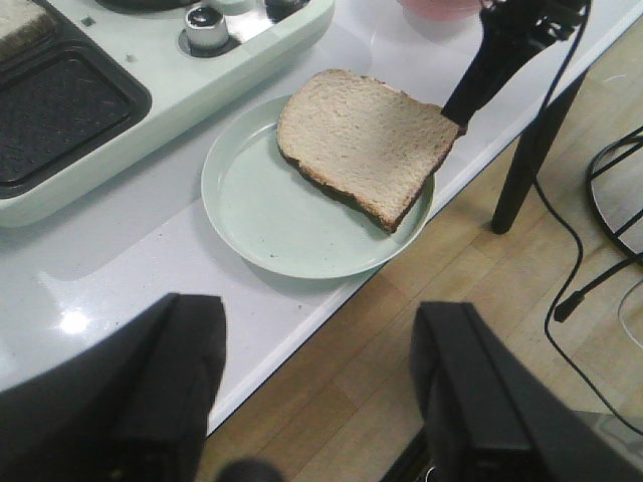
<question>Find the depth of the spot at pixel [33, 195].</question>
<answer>~33.9 centimeters.</answer>
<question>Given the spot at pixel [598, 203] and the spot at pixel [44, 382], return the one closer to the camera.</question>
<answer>The spot at pixel [44, 382].</answer>
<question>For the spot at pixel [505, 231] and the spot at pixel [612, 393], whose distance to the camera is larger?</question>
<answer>The spot at pixel [505, 231].</answer>
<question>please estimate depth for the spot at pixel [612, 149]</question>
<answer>~139.2 centimeters.</answer>
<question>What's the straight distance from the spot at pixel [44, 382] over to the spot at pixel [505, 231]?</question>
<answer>~130.9 centimeters.</answer>
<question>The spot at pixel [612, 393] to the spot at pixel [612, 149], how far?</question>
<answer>~68.2 centimeters.</answer>
